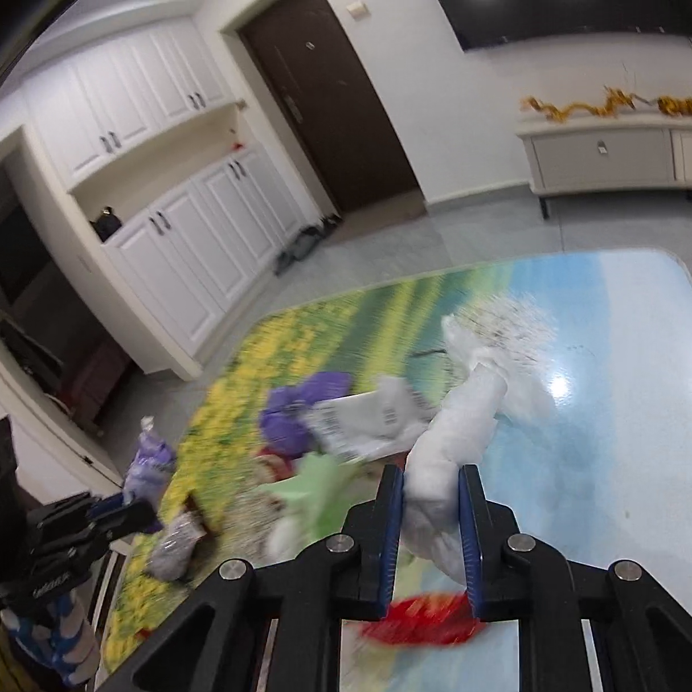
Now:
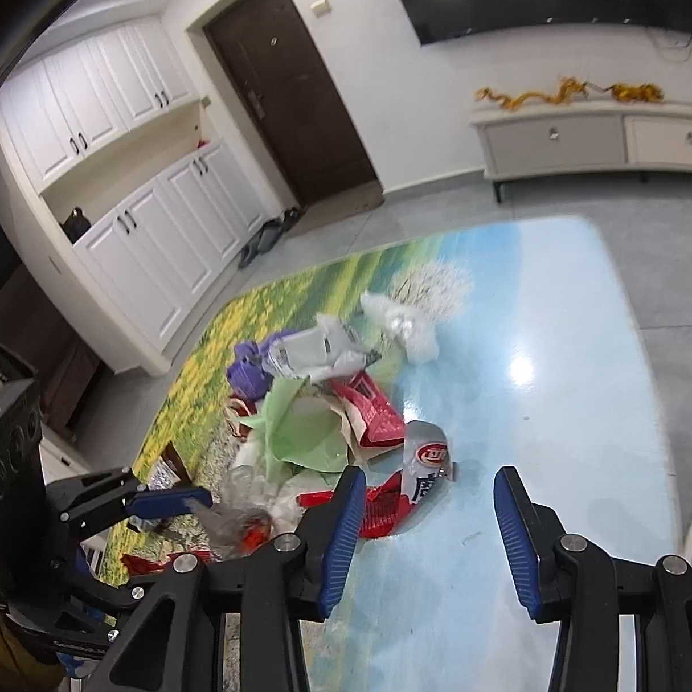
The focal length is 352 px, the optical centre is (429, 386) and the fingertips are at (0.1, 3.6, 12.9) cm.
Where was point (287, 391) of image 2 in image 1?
[338, 473]
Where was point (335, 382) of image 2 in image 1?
[399, 456]
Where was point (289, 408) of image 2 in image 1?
[341, 490]
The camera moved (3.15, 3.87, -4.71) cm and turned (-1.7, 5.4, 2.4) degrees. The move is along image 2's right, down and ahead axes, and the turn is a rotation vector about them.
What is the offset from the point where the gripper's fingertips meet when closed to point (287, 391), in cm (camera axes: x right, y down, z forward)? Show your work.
In image 1: (338, 473)
Lens distortion: small
With the camera's turn undone = (338, 473) rotated by (1.7, -5.4, -2.4) degrees = (306, 469)
Parallax in y = 469 - 391 = 78 px
Pixels from centre = 469 - 386 = 83 px
Depth = (focal length * move down - pixels from centre * move ahead) / parallax = (352 * 3.87 - 83 * (-4.71)) / 78 = (1362.24 - (-390.93)) / 78 = 1753.17 / 78 = 22.5 cm
Right of the camera ≈ -9.6 cm
Down from the camera ≈ 0.4 cm
From the fingertips = (right, down, depth) - fingertips = (-9.6, 0.4, 22.5) - (0.1, 3.6, 12.9) = (-9.7, -3.2, 9.6) cm
Would the fingertips close on that exact spot? no
